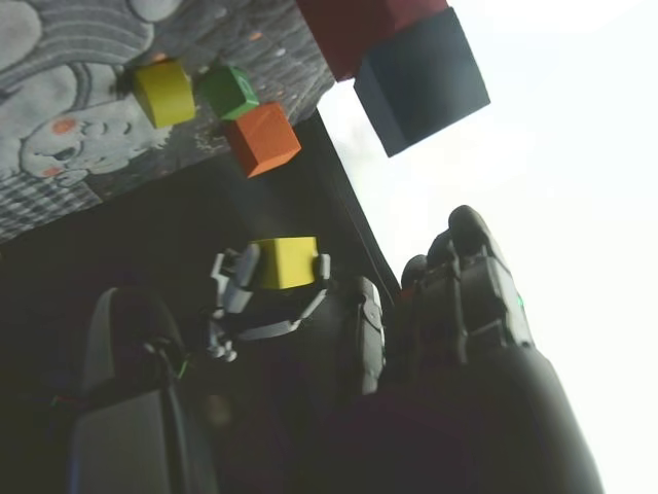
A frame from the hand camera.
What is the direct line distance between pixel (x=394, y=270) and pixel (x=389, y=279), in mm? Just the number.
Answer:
22
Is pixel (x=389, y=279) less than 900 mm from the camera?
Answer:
yes
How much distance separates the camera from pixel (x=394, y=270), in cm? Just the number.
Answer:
67.7
